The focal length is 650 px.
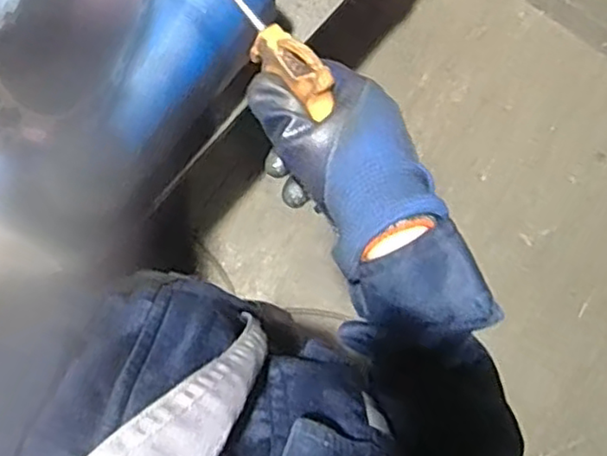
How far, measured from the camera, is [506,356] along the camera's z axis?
1369 mm

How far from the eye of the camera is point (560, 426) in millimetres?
1349

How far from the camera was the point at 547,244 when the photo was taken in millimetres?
1397

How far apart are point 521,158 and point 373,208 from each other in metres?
1.162

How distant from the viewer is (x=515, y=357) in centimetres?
137.2

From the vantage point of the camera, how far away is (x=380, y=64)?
143.7 cm

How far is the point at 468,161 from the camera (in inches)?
55.37

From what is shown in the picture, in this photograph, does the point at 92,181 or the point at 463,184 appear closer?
the point at 92,181

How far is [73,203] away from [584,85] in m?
1.175

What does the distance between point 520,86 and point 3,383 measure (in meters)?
1.187

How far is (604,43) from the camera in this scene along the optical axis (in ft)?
4.735

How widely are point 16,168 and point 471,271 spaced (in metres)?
0.536

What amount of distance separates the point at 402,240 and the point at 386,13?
1.264 metres

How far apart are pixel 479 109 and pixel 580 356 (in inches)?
21.55

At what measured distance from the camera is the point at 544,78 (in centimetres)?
144.3

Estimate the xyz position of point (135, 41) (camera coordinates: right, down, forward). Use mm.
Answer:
(-191, -215, 717)

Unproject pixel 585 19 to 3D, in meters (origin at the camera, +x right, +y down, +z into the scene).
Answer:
(0.642, -0.479, 1.448)

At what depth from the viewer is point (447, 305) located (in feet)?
1.117

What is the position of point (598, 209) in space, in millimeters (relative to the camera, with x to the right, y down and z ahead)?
(628, -48, 1411)
